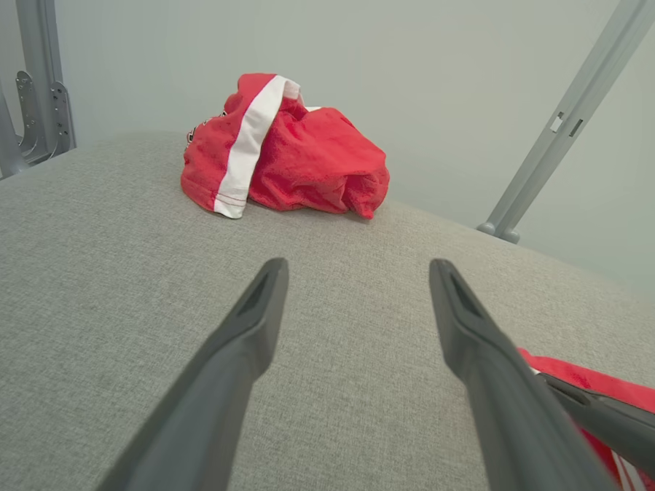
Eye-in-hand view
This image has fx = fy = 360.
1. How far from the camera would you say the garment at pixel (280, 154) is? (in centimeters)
32.4 centimeters.
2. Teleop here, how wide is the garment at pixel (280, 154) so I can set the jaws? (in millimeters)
125 millimeters.
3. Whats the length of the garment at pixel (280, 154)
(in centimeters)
17.9 centimeters.
